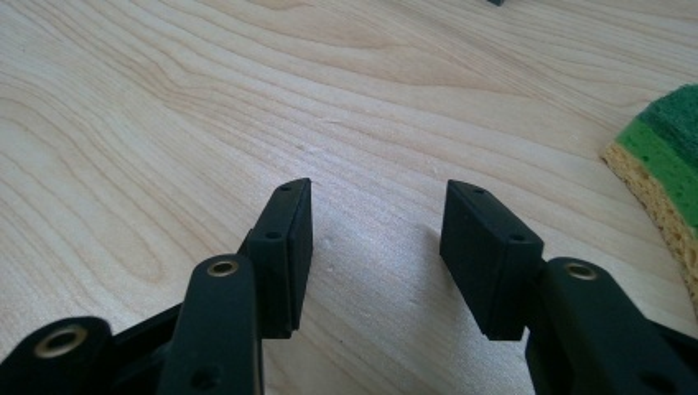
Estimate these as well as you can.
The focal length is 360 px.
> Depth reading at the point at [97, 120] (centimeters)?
13.5
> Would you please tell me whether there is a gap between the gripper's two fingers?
Yes, there is.
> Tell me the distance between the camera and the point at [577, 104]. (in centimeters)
14.0
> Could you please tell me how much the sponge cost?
I'm sorry, but I can't tell its price from the photo.
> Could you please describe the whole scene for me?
Two black gripper fingers reach in from the bottom of the view, held apart over a pale surface with a wood-grain pattern. Part of a green and yellowish sponge shows at the right edge, and a small piece of something dark is just visible at the top.
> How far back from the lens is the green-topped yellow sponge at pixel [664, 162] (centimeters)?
10.6
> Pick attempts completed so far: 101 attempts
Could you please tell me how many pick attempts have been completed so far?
101 attempts.
